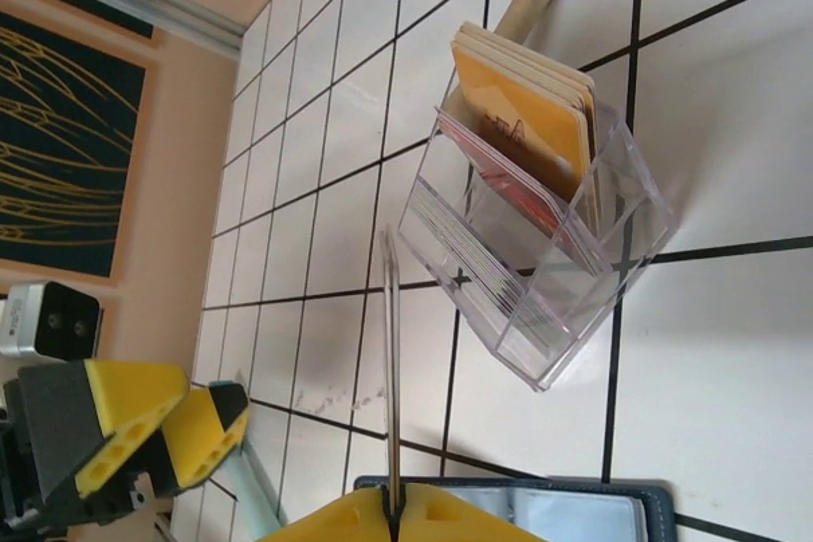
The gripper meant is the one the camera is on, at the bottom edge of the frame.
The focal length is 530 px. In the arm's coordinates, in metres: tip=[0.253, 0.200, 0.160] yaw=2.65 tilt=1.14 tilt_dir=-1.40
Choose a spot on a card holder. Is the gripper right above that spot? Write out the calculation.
Card holder: pixel (531, 294)
Where the gripper would land: (754, 507)
Gap right in the picture: about -0.039 m
Gap up in the picture: about 0.078 m
Picture right, in the arm's axes = (cos(yaw), sin(yaw)) = (cos(2.65), sin(2.65)) = (-0.882, 0.472)
Picture up, in the arm's axes = (-sin(yaw), cos(yaw)) = (-0.472, -0.882)
Move = gap right * picture right + gap up * picture up = -0.039 * (-0.882, 0.472) + 0.078 * (-0.472, -0.882) = (-0.002, -0.087) m
Goal = tip + move = (0.253, 0.200) + (-0.002, -0.087) = (0.251, 0.113) m
Distance to move = sqrt((-0.002)^2 + (-0.087)^2) = 0.087 m
Lined up (within 0.02 m)? 0.087 >= 0.02, so no
